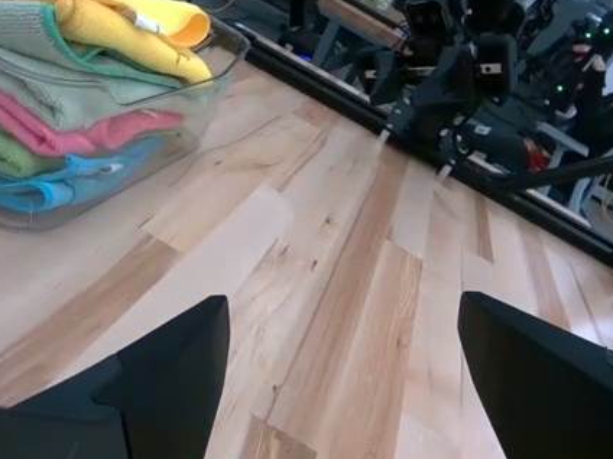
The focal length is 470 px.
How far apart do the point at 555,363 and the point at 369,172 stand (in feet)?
1.743

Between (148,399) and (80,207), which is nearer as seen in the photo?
(148,399)

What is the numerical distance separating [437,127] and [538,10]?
0.247m

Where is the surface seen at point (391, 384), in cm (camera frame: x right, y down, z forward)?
(5.7, 10.5, 31.6)

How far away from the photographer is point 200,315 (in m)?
0.092

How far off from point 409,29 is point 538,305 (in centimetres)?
34.5

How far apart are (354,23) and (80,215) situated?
1765 millimetres

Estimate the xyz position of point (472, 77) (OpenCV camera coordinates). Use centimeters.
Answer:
(17.8, -16.4, 50.5)

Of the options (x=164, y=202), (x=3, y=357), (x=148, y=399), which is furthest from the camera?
(x=164, y=202)

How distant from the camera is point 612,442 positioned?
61 mm

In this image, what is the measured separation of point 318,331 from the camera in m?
0.325

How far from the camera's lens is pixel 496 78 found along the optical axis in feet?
1.640

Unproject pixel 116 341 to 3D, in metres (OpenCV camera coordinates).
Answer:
(-0.102, 0.060, 0.248)

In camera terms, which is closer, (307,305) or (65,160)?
(65,160)

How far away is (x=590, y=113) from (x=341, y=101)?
2271mm

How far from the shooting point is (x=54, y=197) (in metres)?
0.278

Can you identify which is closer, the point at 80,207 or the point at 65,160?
the point at 65,160

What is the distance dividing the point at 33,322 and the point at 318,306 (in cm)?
18.5

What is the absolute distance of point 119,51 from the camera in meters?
0.300

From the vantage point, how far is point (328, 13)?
1872 millimetres

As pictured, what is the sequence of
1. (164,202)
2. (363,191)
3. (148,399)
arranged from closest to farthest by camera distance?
1. (148,399)
2. (164,202)
3. (363,191)

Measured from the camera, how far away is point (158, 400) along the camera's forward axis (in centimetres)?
6.6

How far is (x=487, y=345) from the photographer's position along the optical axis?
0.304ft
